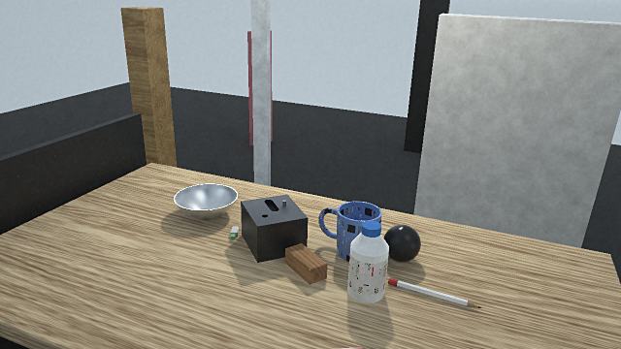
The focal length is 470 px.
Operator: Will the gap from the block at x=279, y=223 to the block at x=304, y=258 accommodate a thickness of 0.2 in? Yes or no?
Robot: Yes.
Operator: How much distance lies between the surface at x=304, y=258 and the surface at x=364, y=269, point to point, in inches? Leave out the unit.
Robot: 4.8
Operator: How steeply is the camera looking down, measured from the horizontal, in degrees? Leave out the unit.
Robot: 22
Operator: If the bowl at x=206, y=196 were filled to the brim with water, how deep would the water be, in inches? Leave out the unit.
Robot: 1.6
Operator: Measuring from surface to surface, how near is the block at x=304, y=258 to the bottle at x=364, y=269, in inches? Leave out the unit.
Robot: 1.6
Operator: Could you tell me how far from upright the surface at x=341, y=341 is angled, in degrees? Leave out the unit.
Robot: 90
